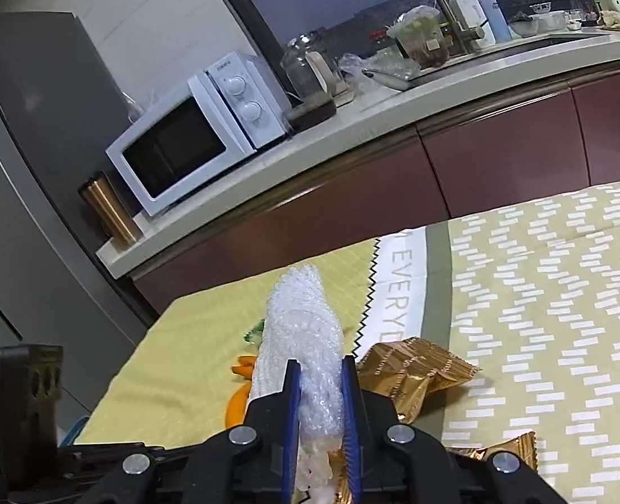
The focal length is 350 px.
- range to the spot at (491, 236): 26 cm.
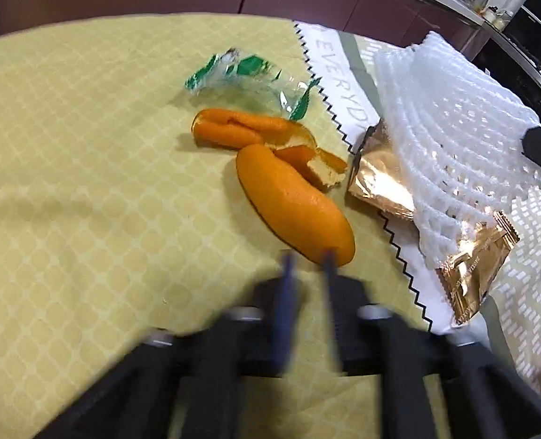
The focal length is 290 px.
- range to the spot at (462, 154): 11 cm.
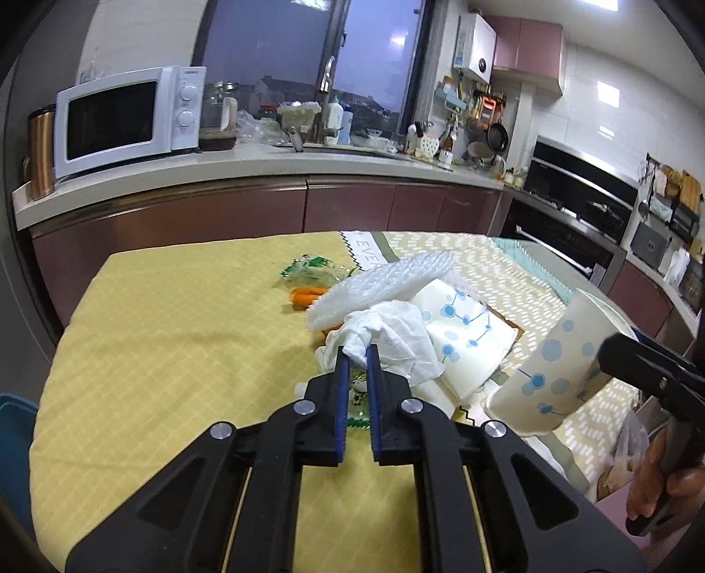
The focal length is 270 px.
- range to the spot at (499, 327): 17 cm.
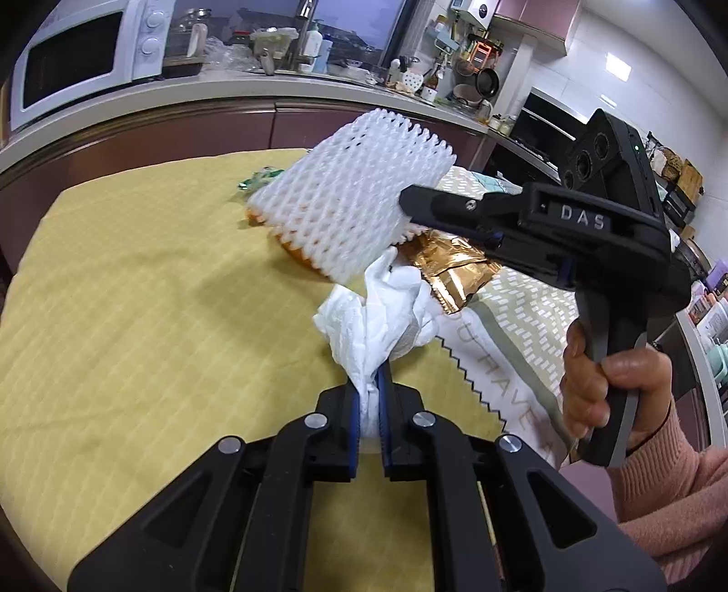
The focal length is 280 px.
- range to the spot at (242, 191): 25 cm.
